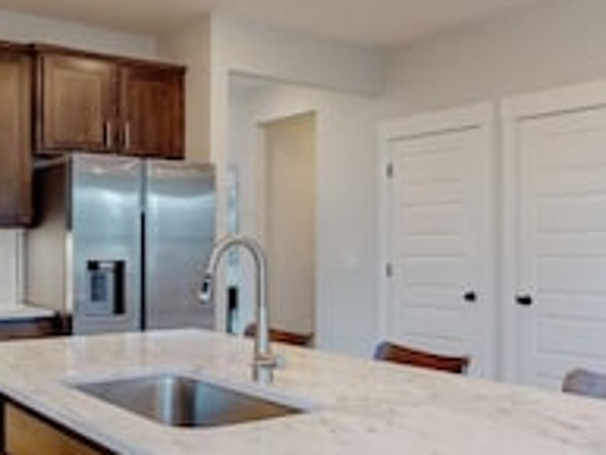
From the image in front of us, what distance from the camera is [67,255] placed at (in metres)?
4.22

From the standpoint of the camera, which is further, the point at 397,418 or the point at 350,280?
the point at 350,280

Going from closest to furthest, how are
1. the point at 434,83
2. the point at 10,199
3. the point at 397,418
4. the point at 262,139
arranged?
the point at 397,418 → the point at 10,199 → the point at 434,83 → the point at 262,139

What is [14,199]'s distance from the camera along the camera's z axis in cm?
443

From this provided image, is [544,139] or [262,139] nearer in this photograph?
[544,139]

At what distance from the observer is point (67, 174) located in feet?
13.9

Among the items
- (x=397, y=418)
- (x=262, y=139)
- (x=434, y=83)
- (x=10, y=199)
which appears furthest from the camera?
(x=262, y=139)

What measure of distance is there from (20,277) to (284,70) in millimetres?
2104

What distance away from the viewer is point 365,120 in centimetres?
607

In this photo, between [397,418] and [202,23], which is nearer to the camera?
[397,418]

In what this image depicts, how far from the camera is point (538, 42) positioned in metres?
4.86

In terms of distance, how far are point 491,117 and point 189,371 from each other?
3423 mm

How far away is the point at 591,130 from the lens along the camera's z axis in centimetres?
458

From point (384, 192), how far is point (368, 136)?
470 mm

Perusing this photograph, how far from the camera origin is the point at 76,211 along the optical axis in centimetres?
422

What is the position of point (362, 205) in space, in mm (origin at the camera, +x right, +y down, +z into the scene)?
(422, -155, 6069)

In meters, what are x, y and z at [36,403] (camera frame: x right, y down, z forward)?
(-0.60, 0.40, 1.79)

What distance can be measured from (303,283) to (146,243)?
3.14 meters

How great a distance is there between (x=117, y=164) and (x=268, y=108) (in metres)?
3.20

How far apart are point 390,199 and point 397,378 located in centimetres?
372

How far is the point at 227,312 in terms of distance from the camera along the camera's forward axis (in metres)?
5.27

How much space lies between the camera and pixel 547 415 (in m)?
1.70

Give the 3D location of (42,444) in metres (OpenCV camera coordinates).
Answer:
(-0.61, 0.50, 1.84)
